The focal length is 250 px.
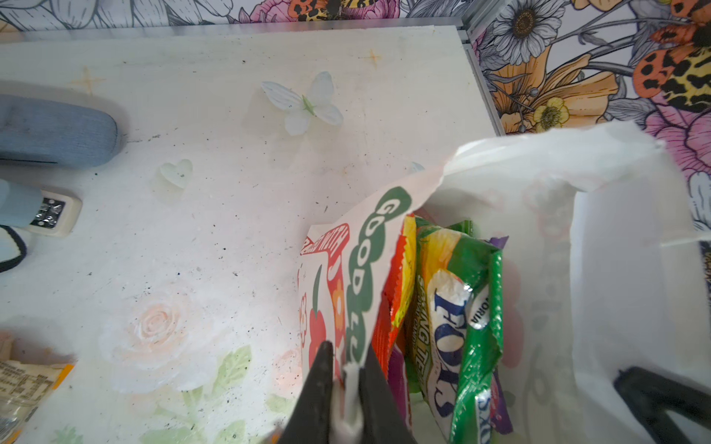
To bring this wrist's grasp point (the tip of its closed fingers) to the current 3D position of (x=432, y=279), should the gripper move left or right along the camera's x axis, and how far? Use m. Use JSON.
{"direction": "right", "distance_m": 0.047}

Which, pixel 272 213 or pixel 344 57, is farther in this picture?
pixel 344 57

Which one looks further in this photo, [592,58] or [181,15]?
[592,58]

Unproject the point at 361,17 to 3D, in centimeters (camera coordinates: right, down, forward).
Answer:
(2.6, -32.3, 43.8)

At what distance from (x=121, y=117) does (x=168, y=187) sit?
94 mm

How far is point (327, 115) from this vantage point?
14.51 inches

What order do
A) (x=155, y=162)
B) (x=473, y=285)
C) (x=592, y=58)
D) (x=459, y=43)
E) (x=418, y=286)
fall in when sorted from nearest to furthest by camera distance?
(x=473, y=285) → (x=418, y=286) → (x=155, y=162) → (x=592, y=58) → (x=459, y=43)

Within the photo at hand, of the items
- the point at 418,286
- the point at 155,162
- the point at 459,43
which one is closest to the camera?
the point at 418,286

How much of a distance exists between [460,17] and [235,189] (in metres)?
0.555

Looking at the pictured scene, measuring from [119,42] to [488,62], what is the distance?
63.4 centimetres

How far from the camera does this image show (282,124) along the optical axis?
0.346 m

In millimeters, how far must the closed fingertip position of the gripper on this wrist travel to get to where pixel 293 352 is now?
236

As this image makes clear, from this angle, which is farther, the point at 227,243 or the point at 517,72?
the point at 517,72

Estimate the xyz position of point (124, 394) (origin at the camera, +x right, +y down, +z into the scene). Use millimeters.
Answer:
(-219, 168, 247)

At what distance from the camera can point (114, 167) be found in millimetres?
279

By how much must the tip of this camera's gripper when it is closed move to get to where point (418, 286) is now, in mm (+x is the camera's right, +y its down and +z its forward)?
(42, -12, 51)

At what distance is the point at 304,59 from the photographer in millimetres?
375

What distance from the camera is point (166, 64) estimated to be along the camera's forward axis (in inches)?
12.45

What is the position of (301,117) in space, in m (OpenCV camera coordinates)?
(-0.064, -0.129, 0.356)

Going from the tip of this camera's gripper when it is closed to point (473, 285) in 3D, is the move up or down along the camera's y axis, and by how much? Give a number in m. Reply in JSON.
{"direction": "up", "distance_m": 0.019}

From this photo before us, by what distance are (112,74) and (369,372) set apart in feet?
1.351

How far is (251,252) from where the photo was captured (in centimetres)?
30.3

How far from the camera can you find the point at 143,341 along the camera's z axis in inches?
10.19

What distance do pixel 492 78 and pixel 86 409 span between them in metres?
0.775

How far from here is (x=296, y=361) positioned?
0.971 feet

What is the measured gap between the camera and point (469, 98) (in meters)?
0.460

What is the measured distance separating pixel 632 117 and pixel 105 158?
2.240 ft
